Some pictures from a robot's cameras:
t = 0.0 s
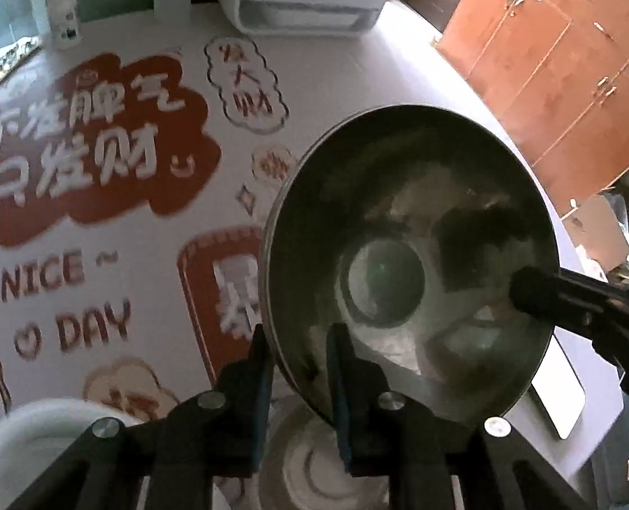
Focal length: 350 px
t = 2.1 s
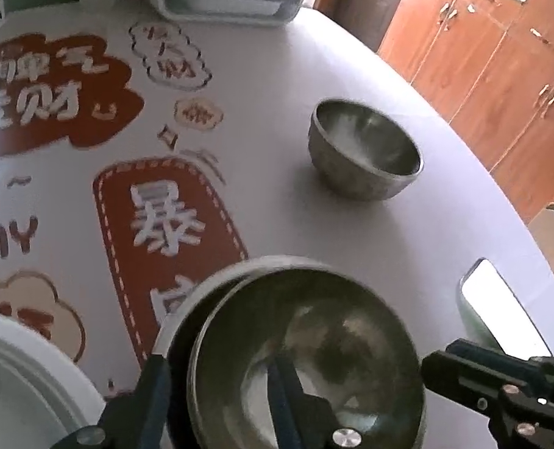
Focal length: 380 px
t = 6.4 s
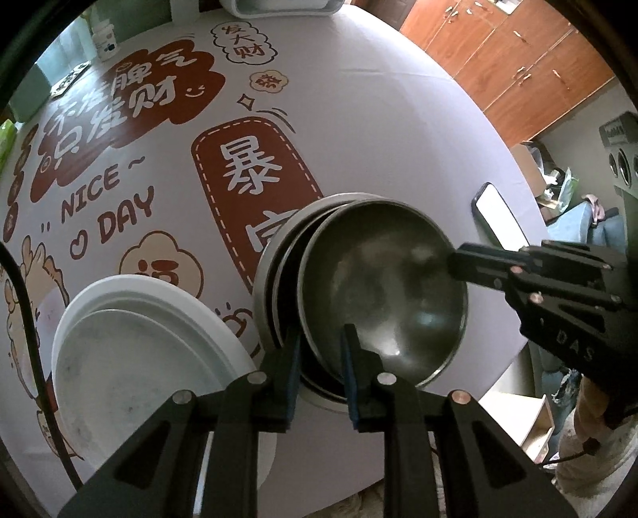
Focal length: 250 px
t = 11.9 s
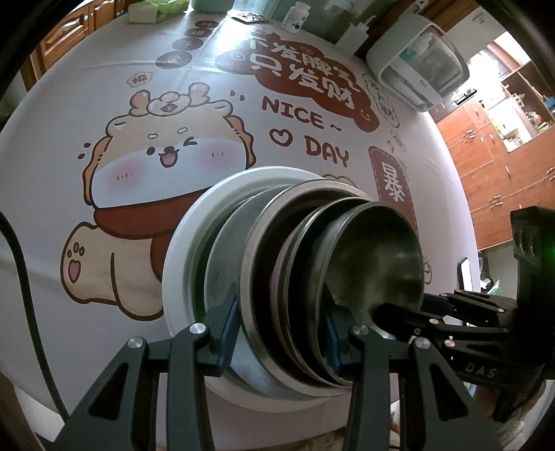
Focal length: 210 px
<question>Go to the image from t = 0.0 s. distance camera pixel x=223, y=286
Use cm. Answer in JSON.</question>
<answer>{"value_cm": 27.7}</answer>
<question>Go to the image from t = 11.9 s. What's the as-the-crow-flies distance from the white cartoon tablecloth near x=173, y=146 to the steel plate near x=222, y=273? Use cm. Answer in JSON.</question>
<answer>{"value_cm": 14.3}</answer>
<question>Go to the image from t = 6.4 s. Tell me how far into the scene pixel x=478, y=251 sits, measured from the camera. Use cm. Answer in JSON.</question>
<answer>{"value_cm": 12.5}</answer>
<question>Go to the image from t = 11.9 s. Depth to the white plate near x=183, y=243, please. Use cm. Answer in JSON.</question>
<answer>{"value_cm": 14.4}</answer>
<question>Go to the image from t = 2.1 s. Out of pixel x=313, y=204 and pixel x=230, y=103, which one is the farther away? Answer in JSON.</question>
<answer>{"value": "pixel x=230, y=103"}</answer>
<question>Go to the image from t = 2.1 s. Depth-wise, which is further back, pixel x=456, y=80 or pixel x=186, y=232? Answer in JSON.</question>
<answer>{"value": "pixel x=456, y=80"}</answer>
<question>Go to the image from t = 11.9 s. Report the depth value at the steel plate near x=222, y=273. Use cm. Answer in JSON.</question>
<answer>{"value_cm": 12.4}</answer>
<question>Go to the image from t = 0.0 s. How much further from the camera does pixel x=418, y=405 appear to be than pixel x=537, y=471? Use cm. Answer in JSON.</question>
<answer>{"value_cm": 2.5}</answer>
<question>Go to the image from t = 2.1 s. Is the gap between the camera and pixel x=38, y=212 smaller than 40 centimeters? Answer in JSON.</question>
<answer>{"value": true}</answer>
